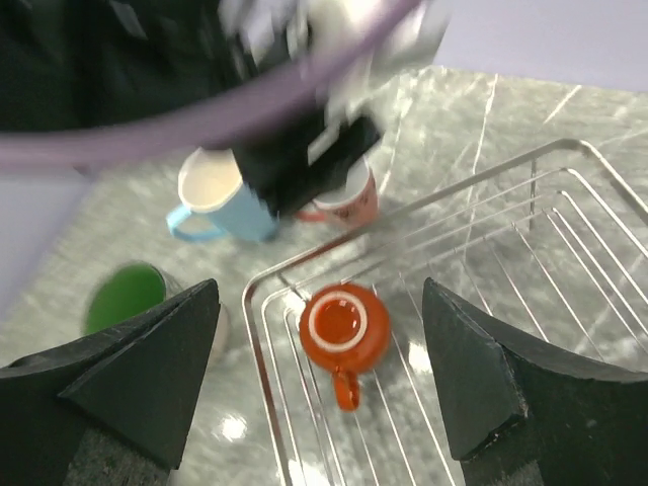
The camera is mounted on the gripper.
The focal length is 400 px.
How far off are the gripper fingertips from the rack at (534, 237), in centimeters?
Answer: 32.5
how much left or right till im lined up with the light blue cup at (215, 194)
Give it in centimeters. Count left as positive.
Answer: +12.3
Is the light blue cup at (215, 194) still farther away than 42 cm along the line the tool tip is pointing? Write 1 for yes and 0 for no.
Answer: 0
